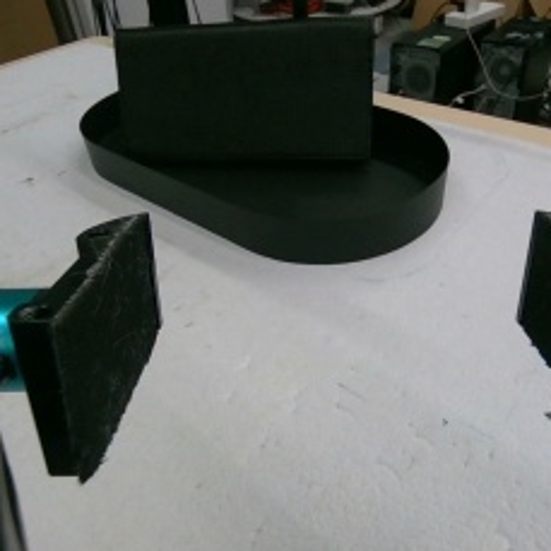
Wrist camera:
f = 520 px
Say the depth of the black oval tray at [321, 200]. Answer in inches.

13.5 in

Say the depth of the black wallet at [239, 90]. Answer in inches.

14.4 in

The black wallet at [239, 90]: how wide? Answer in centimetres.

9.0 cm

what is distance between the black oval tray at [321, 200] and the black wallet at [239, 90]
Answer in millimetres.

101 mm

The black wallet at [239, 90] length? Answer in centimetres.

18.1 cm

